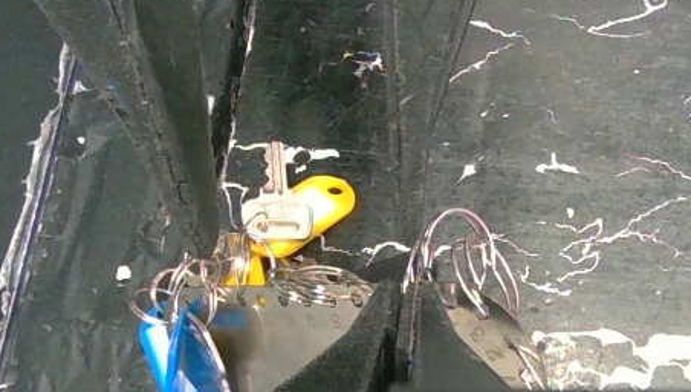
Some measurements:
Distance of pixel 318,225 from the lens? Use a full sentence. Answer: Measured from the camera, pixel 318,225 is 0.249m away.
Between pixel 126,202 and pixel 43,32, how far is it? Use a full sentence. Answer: From pixel 43,32 to pixel 126,202 it is 0.086m.
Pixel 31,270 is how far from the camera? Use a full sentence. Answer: Pixel 31,270 lies at roughly 0.275m from the camera.
